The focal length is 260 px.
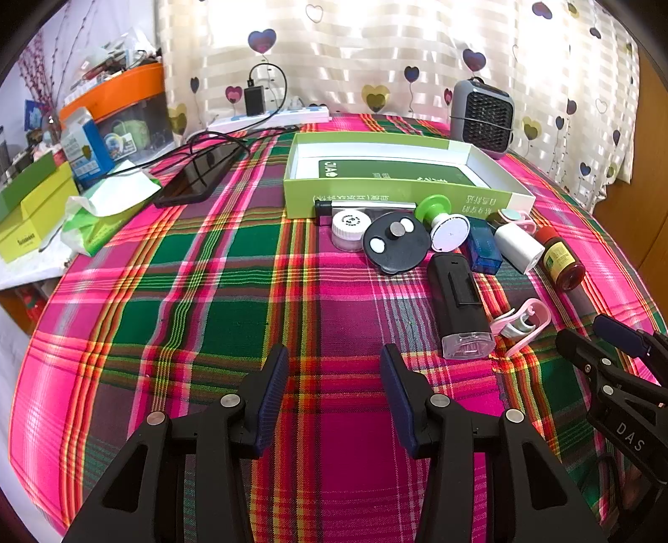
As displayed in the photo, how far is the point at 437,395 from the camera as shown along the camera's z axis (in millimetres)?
74

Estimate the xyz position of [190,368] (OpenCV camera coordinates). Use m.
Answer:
(-0.076, 0.051, 0.115)

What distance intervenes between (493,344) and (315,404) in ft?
0.309

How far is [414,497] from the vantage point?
73 mm

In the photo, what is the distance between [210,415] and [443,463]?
0.221 ft

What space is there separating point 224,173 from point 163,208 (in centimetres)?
8.6

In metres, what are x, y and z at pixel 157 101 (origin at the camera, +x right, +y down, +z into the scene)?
(-0.361, -0.357, 0.353)

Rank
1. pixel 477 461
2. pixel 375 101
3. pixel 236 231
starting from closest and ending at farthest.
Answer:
1. pixel 477 461
2. pixel 236 231
3. pixel 375 101

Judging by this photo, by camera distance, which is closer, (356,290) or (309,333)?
(309,333)

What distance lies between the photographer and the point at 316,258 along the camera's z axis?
17.4cm

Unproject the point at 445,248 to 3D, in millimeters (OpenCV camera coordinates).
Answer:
(82, -18, 177)

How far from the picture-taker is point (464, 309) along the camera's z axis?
0.398 feet

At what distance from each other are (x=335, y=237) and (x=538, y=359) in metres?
0.157

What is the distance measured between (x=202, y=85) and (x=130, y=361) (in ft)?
2.068

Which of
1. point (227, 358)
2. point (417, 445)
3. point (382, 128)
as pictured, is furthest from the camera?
point (382, 128)

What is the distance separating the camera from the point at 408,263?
16.0 centimetres

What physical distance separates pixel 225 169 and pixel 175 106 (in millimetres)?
317

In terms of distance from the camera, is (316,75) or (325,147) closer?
(325,147)

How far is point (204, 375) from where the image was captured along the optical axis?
0.113 metres

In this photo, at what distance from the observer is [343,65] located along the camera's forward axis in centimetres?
45.1

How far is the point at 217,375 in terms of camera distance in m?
0.114

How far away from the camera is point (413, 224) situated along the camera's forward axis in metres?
0.169

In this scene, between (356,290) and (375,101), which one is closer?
(356,290)
